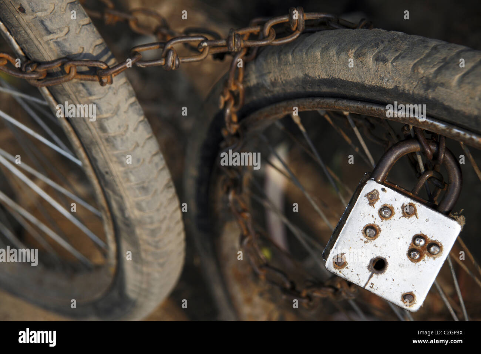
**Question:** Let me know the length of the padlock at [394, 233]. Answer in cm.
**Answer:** 10.0cm

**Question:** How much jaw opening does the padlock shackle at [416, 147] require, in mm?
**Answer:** 51mm

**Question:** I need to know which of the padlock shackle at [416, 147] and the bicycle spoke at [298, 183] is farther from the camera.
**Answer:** The bicycle spoke

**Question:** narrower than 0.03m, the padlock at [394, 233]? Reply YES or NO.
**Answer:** NO

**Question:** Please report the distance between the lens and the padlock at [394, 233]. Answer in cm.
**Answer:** 35.2cm

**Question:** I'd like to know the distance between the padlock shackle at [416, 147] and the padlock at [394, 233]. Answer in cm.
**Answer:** 5.4cm

